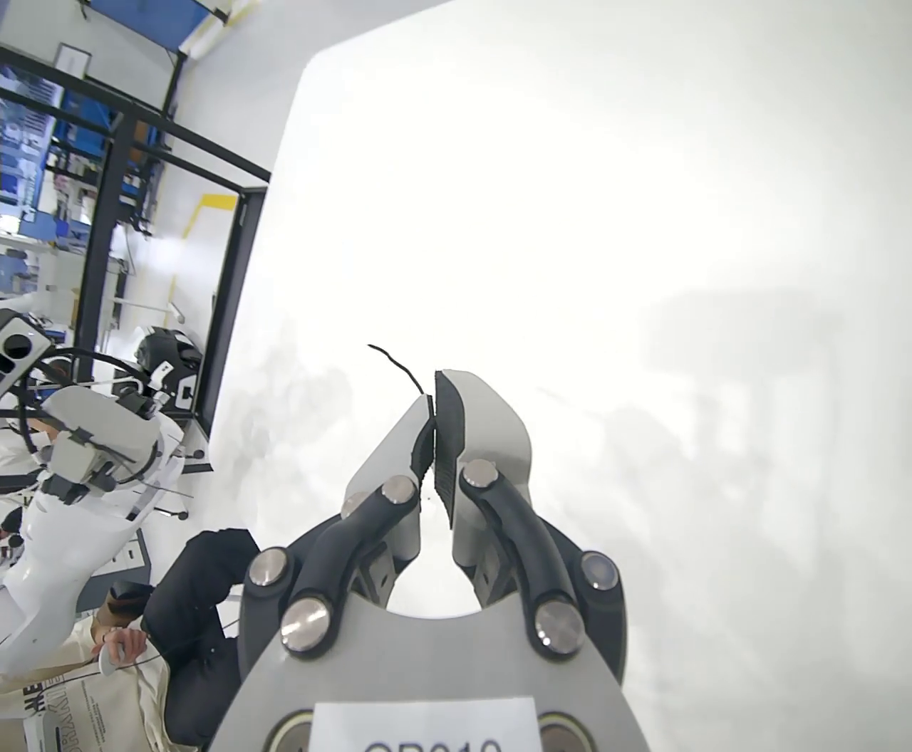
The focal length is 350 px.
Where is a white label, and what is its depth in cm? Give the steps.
Pixel: (467, 724)
Edge pixels: (313, 724), (537, 724)
Size in the image = 537 - 313 = 224 px
True size ≈ 3.2 cm
Depth = focal length × true size / size in the image = 350 × 3.2 / 224 = 5.0 cm
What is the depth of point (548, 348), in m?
0.211
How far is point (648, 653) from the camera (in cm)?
16.6
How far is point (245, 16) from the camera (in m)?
2.402
